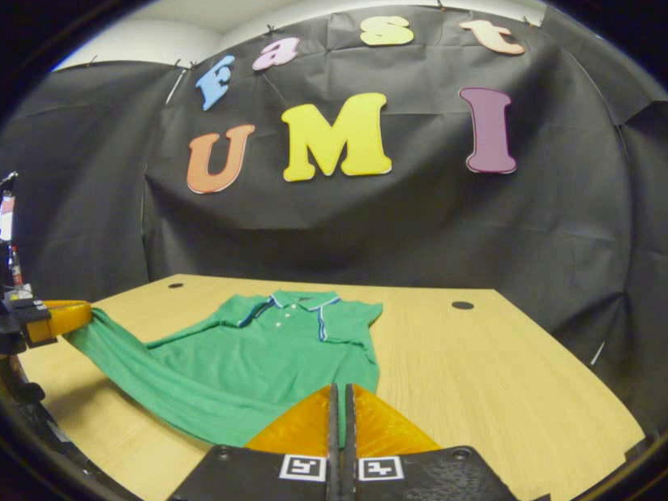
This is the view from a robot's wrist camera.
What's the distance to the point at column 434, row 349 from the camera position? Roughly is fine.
360 millimeters

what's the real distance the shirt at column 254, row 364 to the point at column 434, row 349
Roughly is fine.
282 millimeters

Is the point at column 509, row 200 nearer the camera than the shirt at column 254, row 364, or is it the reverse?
The shirt at column 254, row 364

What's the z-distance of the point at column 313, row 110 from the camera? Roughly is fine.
729 millimeters

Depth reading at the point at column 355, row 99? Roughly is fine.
678 millimeters

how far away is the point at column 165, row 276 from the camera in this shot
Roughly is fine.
977 millimeters

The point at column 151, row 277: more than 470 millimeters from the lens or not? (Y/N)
Y

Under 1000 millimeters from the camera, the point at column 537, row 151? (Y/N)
Y

